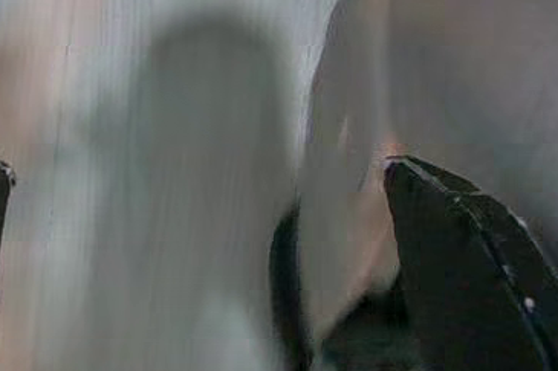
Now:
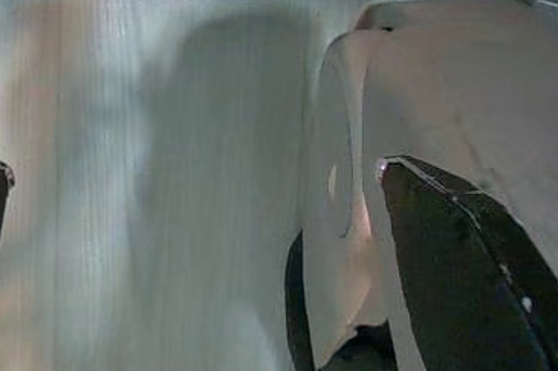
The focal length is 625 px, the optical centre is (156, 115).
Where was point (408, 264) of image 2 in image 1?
on the gripper
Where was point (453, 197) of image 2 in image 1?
on the gripper
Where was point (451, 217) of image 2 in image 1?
on the gripper
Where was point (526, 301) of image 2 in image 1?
on the gripper
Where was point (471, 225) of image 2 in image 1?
on the gripper
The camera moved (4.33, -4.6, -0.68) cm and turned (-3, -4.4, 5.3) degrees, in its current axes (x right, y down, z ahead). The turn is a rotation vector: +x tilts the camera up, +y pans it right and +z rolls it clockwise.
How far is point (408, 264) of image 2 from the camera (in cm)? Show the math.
Same point in image 1: it moves with the camera, so can't triangulate
Estimated depth ≈ 10.5 cm
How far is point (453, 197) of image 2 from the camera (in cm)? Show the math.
Same point in image 1: it moves with the camera, so can't triangulate
Estimated depth ≈ 8.9 cm
